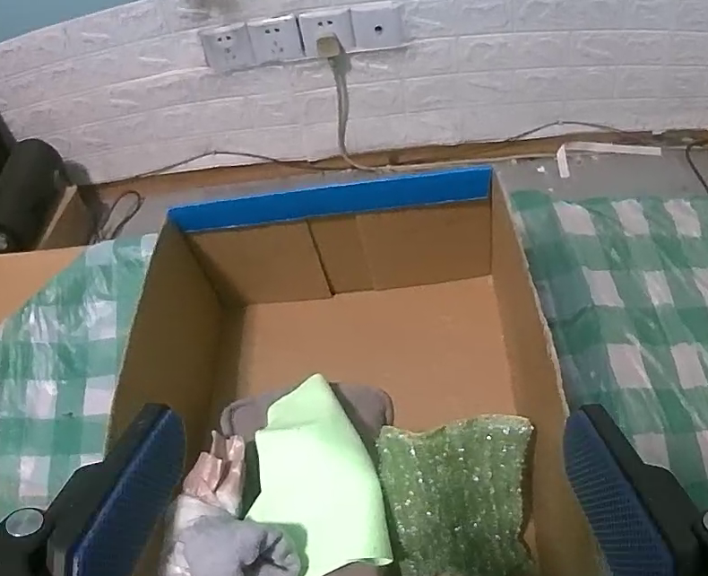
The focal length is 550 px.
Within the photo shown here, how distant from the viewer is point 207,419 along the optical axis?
381mm

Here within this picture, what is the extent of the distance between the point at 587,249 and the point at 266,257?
9.69 inches

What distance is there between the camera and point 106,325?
0.449m

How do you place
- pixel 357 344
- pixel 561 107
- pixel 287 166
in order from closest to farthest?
pixel 357 344 → pixel 561 107 → pixel 287 166

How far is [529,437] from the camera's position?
270 millimetres

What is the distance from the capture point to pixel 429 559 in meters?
0.273

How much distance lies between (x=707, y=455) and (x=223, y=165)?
0.989 m

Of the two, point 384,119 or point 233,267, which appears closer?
point 233,267

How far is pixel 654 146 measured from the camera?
977 millimetres

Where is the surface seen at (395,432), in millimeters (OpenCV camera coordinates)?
(21, 74, 274)

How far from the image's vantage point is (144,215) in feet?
3.525

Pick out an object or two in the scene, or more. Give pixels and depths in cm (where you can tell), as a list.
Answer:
- cardboard box (517,301)
- grey rolled sock (253,568): 23.9 cm
- light green cloth (316,483): 28.3 cm

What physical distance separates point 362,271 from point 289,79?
2.043 ft

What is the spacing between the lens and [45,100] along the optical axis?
92.6 centimetres

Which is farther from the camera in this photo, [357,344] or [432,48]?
[432,48]

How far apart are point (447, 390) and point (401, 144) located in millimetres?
737

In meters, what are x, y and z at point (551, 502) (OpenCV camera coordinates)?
(0.102, 0.114, 0.260)

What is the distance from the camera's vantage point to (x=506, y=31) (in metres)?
0.818
